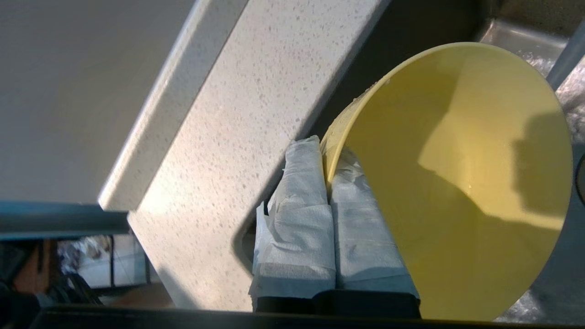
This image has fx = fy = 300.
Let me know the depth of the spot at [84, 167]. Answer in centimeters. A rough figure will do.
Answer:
Approximately 33 centimeters.
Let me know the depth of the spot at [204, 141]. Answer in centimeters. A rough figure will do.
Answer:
Approximately 32 centimeters.
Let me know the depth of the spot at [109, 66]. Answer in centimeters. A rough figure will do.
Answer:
Approximately 29 centimeters.
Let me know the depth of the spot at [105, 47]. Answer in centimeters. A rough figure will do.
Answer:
Approximately 28 centimeters.
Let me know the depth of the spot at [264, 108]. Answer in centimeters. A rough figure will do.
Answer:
Approximately 29 centimeters.
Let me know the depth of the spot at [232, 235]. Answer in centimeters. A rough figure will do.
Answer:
Approximately 28 centimeters.
